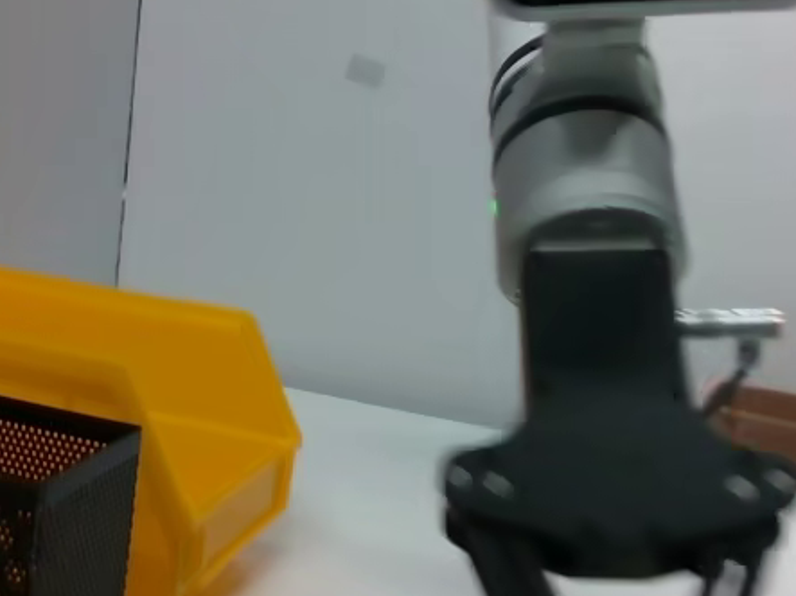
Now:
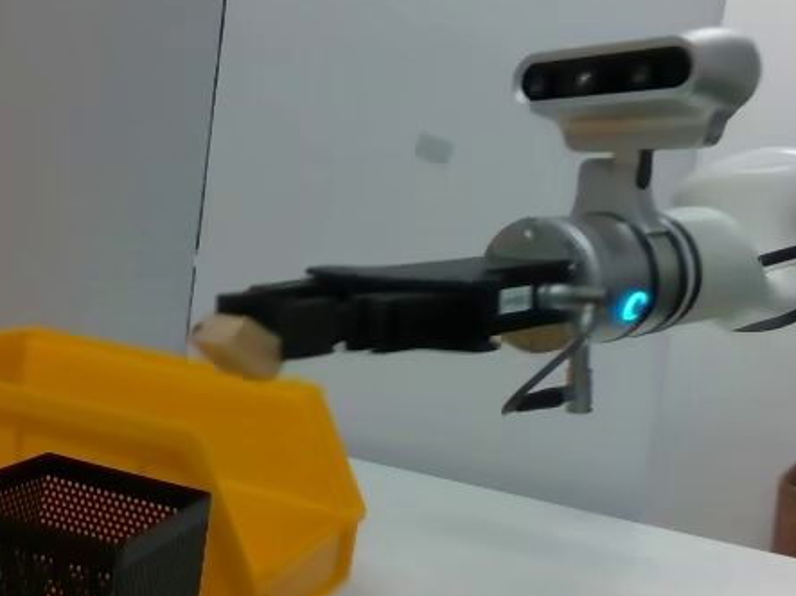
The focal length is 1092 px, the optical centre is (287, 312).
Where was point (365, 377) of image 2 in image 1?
[300, 306]
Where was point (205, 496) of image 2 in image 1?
[135, 430]
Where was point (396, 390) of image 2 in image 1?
[331, 318]
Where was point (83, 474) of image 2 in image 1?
[5, 411]
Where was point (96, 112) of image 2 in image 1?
[11, 32]
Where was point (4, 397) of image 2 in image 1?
out of view
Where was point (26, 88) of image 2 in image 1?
out of view
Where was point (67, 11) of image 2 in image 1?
out of view
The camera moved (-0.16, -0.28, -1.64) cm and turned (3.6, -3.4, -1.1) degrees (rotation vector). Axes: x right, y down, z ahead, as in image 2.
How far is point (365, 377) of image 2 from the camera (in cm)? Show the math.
Same point in image 1: (300, 306)
Lens distortion: small
Without the rotation = (300, 306) rotated by (-3.6, 3.4, 1.1) degrees = (364, 376)
Parallax in x = 364 - 365 = -1 px, too small to triangulate
Depth by eye ≈ 92.3 cm
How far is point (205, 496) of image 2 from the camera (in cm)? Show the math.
Same point in image 1: (135, 430)
Lens distortion: small
Without the rotation = (135, 430) rotated by (-3.6, 3.4, 1.1) degrees = (197, 497)
Parallax in x = 197 - 205 = -8 px, too small to triangulate
Depth by eye ≈ 38.9 cm
